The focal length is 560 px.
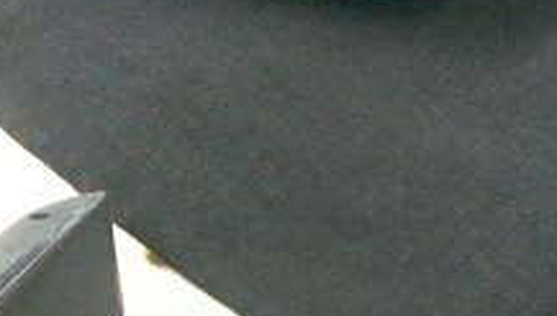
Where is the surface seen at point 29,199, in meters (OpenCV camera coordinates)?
(-0.048, 0.008, 0.115)

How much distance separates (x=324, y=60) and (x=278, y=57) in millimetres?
10

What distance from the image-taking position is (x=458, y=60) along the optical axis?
0.379 feet

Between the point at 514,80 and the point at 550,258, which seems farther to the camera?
the point at 514,80

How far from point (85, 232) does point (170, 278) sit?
0.030 m

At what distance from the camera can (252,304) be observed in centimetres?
10.3

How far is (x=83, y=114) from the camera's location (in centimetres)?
12.4

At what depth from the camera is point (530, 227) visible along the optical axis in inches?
3.44

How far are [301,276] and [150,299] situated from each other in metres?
0.029

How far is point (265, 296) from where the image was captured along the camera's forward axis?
0.337 feet

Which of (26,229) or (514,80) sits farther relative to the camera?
(514,80)

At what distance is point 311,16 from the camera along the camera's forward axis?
0.131 m

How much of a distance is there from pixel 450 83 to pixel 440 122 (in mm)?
17

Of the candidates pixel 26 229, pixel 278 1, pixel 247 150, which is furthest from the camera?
pixel 278 1

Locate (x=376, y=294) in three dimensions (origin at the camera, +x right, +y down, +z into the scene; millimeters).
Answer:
(15, 21, 86)

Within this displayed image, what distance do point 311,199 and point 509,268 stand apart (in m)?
0.034

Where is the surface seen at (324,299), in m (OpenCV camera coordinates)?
(0.008, 0.024, 0.093)

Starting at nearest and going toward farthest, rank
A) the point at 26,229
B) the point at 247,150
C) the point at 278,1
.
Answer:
the point at 26,229 < the point at 247,150 < the point at 278,1

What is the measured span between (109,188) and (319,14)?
6.2 cm

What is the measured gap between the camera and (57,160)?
0.385ft

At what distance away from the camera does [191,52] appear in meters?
0.128

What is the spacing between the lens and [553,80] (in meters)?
0.117

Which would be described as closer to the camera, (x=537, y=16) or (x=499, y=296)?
(x=499, y=296)
